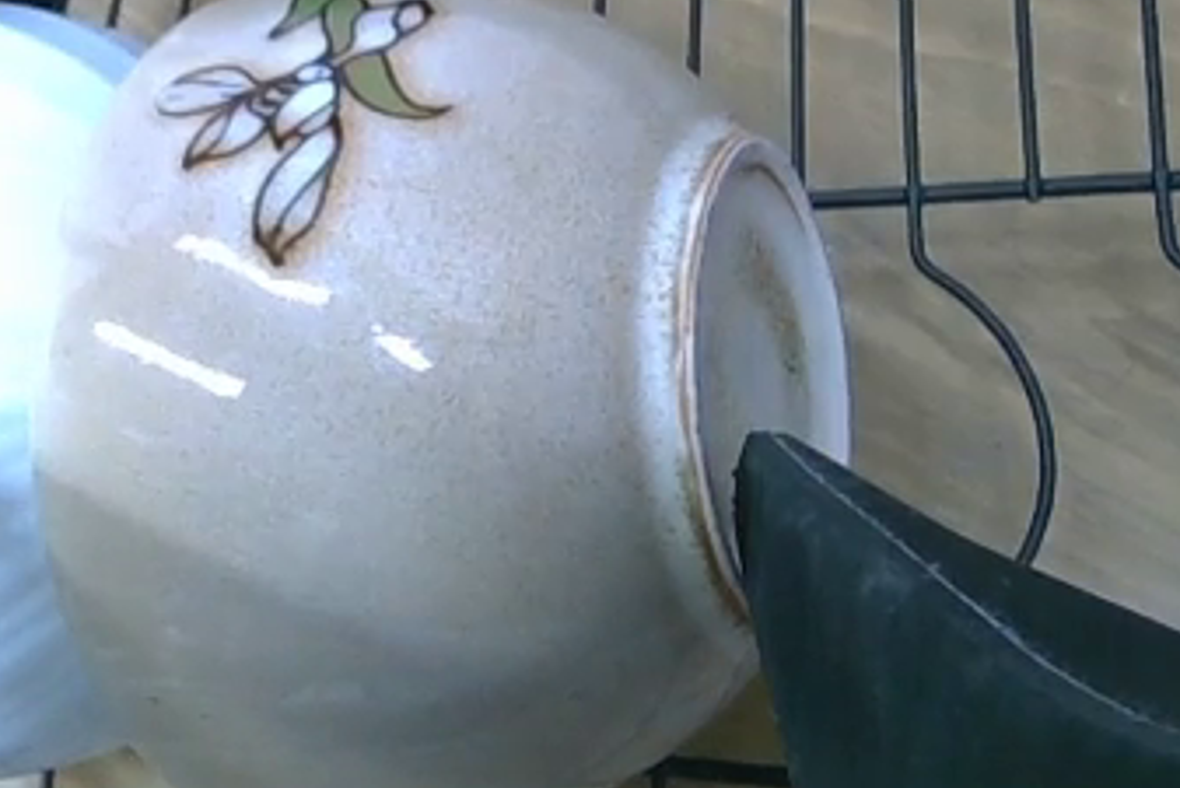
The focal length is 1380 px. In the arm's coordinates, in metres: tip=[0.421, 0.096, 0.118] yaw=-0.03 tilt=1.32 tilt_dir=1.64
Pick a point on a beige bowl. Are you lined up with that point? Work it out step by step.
Beige bowl: pixel (446, 295)
Spot straight below the gripper: (335, 469)
Offset right in the image ≈ 0.019 m
Offset up in the image ≈ 0.011 m
Image right, in the arm's axes = (cos(yaw), sin(yaw)) = (cos(-0.03), sin(-0.03)) = (1.000, -0.030)
Image up, in the arm's axes = (-sin(yaw), cos(yaw)) = (0.030, 1.000)
Move = offset right × image right + offset up × image up = 0.019 × (1.000, -0.030) + 0.011 × (0.030, 1.000) = (0.019, 0.010) m
Target = tip + move = (0.421, 0.096) + (0.019, 0.010) = (0.440, 0.106) m
Distance to move = √(0.019² + 0.010²) = 0.021 m
Lined up (within 0.02 m)? 0.021 ≥ 0.02, so no
